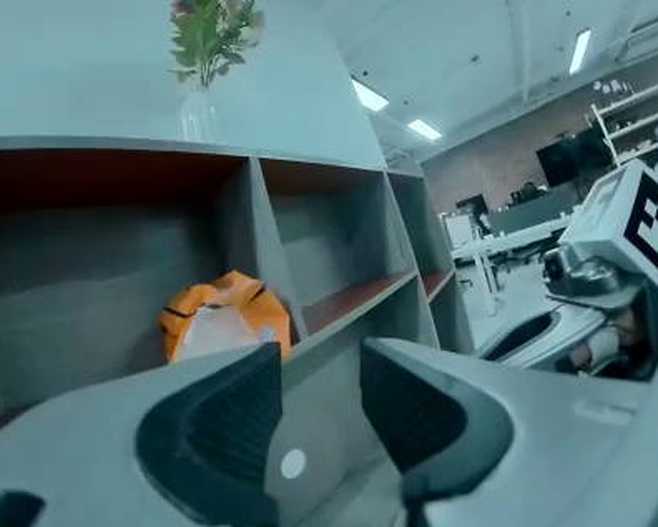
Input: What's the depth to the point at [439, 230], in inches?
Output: 26 inches
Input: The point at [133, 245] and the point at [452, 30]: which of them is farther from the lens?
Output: the point at [452, 30]
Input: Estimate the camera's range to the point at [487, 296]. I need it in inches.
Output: 94 inches
